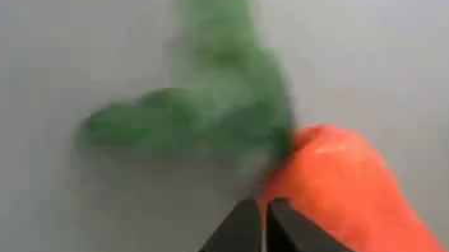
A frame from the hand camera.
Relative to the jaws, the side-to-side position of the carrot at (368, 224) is 4 cm to the right.
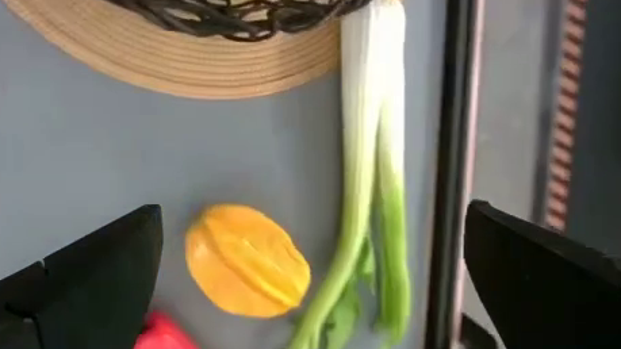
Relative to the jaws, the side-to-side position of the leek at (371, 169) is 6 cm to the right.
